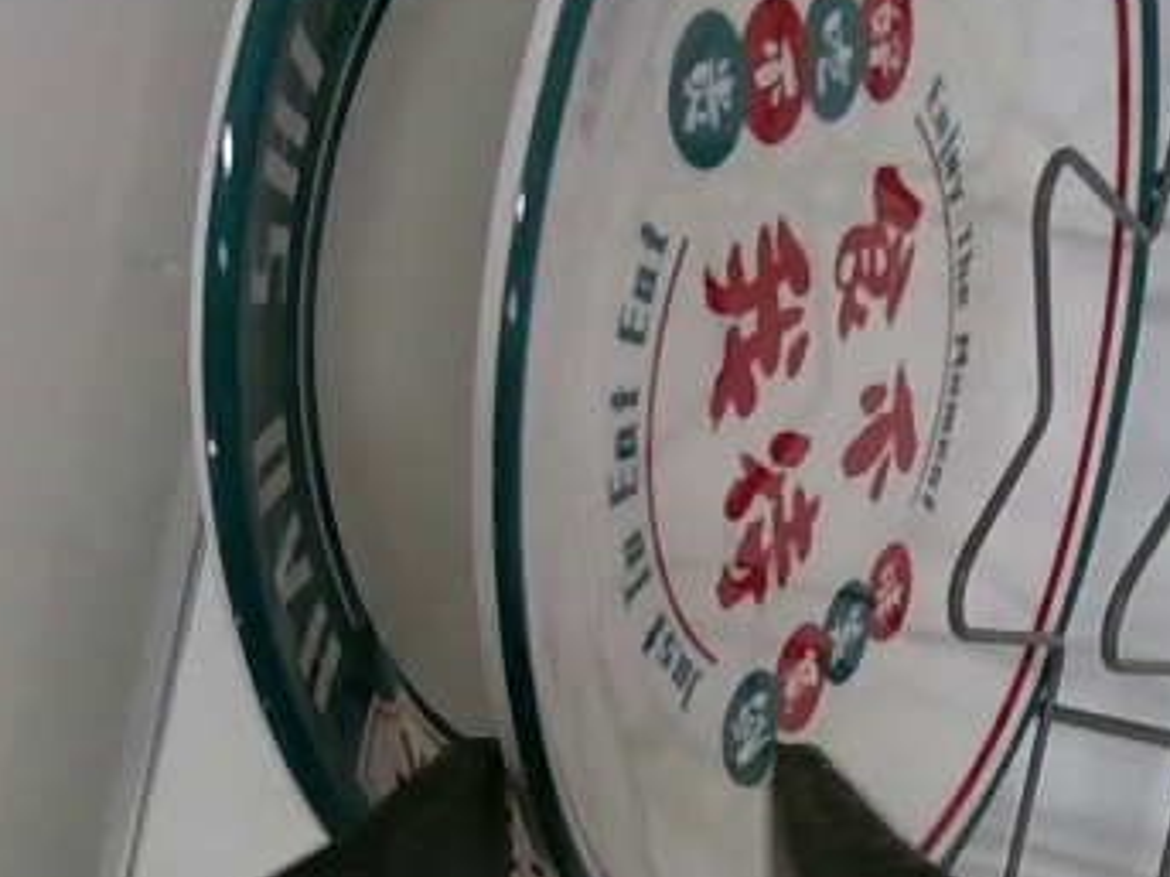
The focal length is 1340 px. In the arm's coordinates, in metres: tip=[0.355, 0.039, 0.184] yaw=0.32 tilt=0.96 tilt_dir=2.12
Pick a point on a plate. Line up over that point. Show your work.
Plate: pixel (840, 8)
Spot straight below the gripper: (626, 768)
Offset right in the picture: about 0.017 m
Offset up in the picture: about 0.103 m
Picture right, in the arm's axes = (cos(yaw), sin(yaw)) = (cos(0.32), sin(0.32)) = (0.949, 0.315)
Picture up, in the arm's axes = (-sin(yaw), cos(yaw)) = (-0.315, 0.949)
Move = offset right * picture right + offset up * picture up = 0.017 * (0.949, 0.315) + 0.103 * (-0.315, 0.949) = (-0.016, 0.103) m
Target = tip + move = (0.355, 0.039) + (-0.016, 0.103) = (0.339, 0.142) m
Length of the move = sqrt((-0.016)^2 + 0.103^2) = 0.104 m
Lined up before the move (within 0.02 m)? 0.104 >= 0.02, so no
